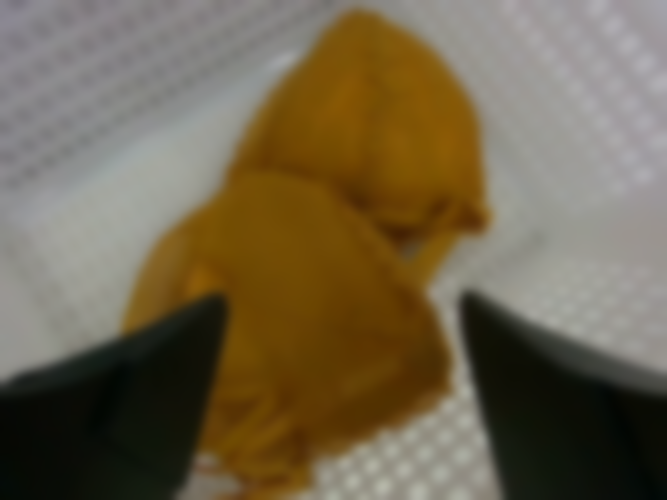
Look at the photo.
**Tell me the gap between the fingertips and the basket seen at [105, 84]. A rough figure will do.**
Distance is 15 centimeters.

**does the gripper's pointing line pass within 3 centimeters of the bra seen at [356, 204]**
Yep

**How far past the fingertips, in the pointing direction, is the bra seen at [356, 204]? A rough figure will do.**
Around 7 centimeters forward.

